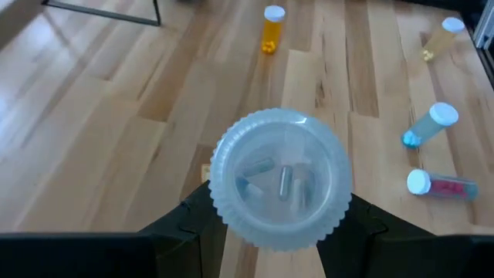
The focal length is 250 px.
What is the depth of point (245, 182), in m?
0.072
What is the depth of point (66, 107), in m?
0.303
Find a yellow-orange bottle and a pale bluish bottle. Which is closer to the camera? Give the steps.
Yellow-orange bottle: at (272, 28), depth: about 34.4 cm
Pale bluish bottle: at (440, 119), depth: about 26.4 cm
Comparison: 26.4 < 34.4
Answer: pale bluish bottle
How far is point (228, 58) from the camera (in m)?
0.369
